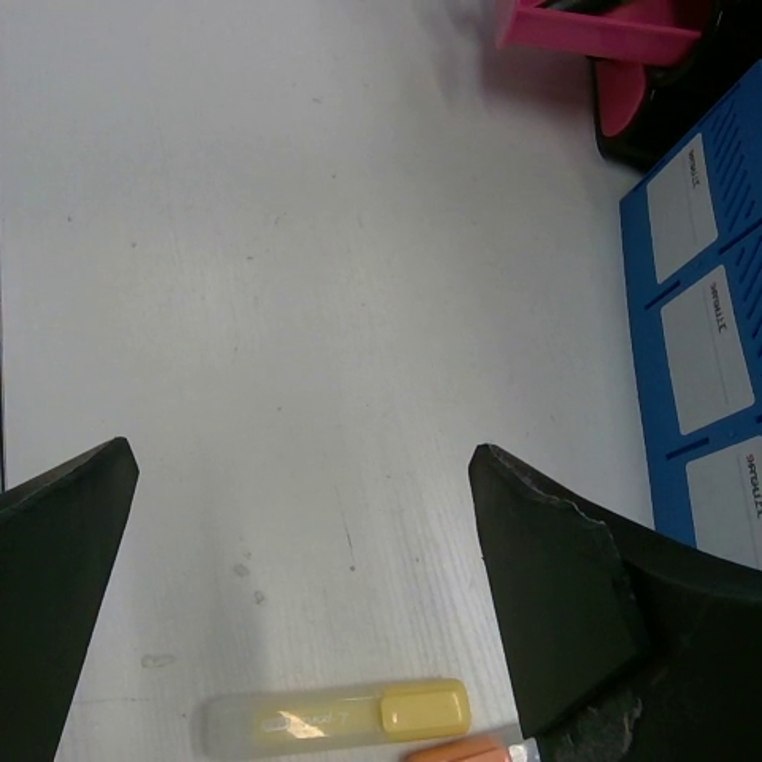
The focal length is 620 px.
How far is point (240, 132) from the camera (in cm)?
40.2
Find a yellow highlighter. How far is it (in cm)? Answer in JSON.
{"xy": [343, 718], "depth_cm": 26.9}
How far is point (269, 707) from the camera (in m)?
0.270
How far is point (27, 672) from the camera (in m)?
0.099
